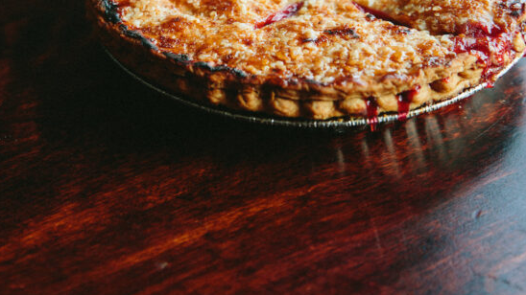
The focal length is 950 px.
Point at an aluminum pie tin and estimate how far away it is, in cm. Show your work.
Location: (308, 121)
Endpoints: (124, 71), (523, 56)
Span in the image = √((523 − 124)² + (71 − 56)²) = 399 px
Real span ≈ 19.3 cm
Depth = focal length × real span / span in the image = 950 × 19.3 / 399 = 46.0 cm
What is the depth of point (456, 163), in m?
0.483
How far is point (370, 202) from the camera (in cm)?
46.7
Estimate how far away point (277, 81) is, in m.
0.451
